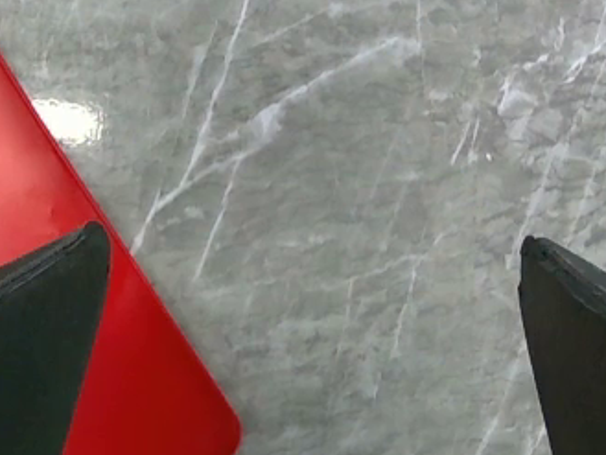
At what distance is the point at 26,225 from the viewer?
311mm

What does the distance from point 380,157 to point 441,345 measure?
10.0cm

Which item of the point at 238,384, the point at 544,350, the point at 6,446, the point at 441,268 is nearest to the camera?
the point at 6,446

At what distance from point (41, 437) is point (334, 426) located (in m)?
0.24

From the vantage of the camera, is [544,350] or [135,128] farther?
[135,128]

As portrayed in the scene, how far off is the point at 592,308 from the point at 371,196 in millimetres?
253

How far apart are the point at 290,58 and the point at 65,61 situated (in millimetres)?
103

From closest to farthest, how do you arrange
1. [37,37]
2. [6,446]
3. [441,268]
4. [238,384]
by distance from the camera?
[6,446], [37,37], [238,384], [441,268]

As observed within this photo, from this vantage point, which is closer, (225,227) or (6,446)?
(6,446)

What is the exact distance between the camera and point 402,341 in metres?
0.36

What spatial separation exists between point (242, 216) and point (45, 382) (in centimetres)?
21.7

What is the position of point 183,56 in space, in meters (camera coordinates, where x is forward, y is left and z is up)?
(0.330, 0.055, 0.079)

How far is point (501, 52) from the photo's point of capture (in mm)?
378

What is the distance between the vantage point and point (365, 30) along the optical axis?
0.36 m

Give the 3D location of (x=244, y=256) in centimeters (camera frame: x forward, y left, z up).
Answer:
(34.0, 2.7, -1.3)

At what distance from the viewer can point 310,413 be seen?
35.0cm

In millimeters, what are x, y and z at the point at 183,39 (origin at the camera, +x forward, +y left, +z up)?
(330, 55, 87)

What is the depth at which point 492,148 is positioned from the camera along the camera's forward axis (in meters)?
0.38

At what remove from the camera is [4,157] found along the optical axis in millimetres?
308

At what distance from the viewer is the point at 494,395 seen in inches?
14.89

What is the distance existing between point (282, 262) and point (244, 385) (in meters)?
0.06

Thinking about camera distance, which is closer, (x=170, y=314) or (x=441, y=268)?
(x=170, y=314)

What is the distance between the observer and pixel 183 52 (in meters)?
0.33
